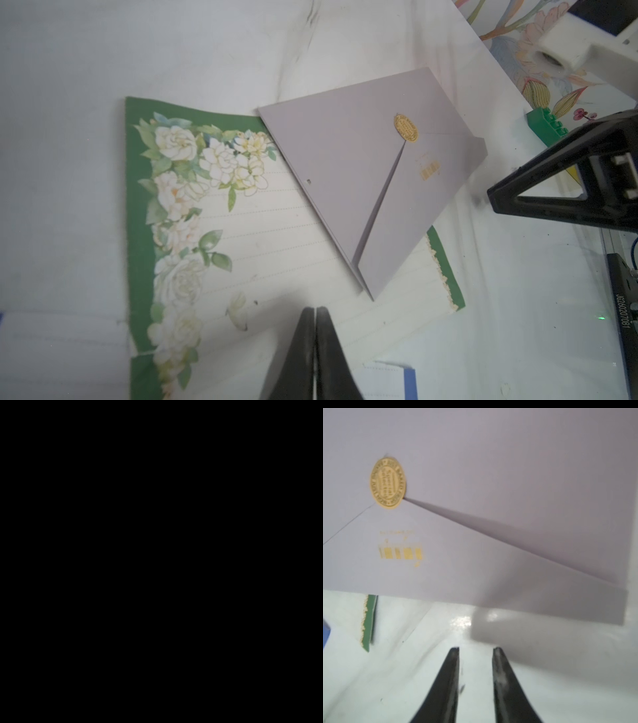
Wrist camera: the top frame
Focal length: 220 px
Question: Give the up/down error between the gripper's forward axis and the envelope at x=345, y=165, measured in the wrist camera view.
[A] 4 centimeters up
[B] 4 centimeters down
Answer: [A]

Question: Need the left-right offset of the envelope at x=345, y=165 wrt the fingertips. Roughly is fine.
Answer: 2 centimeters right.

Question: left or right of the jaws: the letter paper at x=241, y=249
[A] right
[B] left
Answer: [B]

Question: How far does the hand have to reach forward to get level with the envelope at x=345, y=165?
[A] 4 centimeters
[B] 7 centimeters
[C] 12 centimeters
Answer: [B]

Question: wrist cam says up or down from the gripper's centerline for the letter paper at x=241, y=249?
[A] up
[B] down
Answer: [A]

